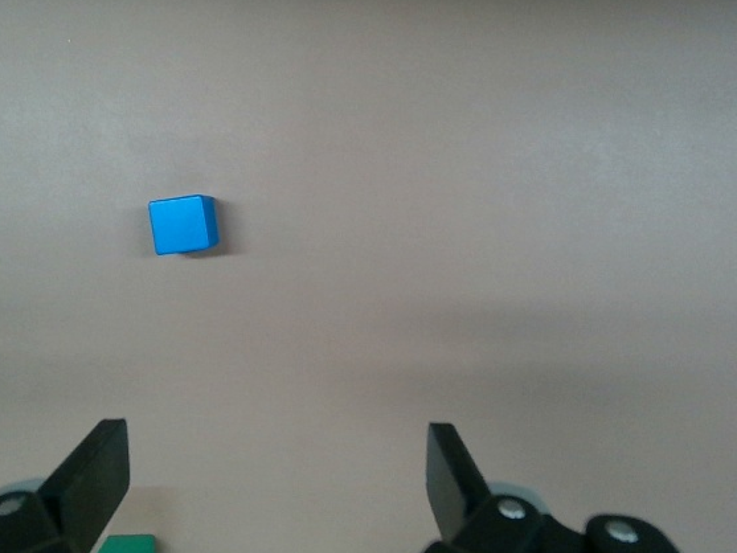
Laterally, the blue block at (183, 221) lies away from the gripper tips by 10.5 centimetres left.
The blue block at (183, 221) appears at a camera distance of 45.5 centimetres.
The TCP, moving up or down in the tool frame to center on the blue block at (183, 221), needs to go 5.0 centimetres up.
